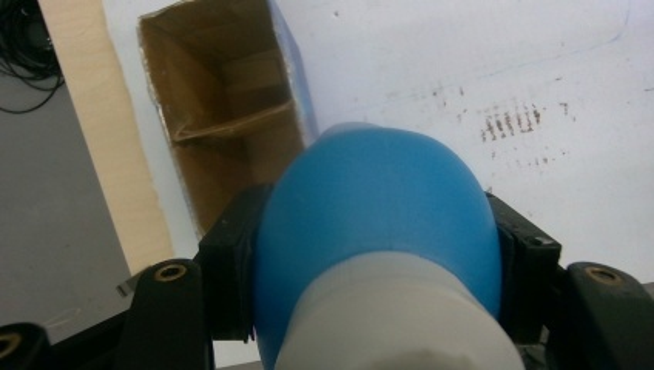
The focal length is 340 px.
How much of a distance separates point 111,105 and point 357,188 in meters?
0.47

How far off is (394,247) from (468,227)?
0.067 ft

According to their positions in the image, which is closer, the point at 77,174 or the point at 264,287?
the point at 264,287

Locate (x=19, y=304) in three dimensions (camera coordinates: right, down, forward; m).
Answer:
(-1.104, 0.427, 1.192)

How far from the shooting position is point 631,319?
0.183 ft

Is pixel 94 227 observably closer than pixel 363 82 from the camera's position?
No

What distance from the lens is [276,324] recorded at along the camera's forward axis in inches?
2.88

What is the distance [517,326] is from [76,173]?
1372 mm

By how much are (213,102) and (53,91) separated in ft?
3.57

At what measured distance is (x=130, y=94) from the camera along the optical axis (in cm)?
43.0

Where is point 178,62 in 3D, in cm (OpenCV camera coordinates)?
(-13.2, -10.9, 29.5)

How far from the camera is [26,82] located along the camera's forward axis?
1086 mm

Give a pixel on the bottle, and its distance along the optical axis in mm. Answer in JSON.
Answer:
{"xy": [378, 232], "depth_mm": 69}

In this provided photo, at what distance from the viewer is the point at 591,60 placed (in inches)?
15.28

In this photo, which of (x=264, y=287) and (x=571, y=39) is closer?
(x=264, y=287)

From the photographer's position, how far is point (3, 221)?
3.794ft

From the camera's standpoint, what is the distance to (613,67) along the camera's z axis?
0.39m

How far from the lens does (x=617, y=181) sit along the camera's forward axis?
406 mm
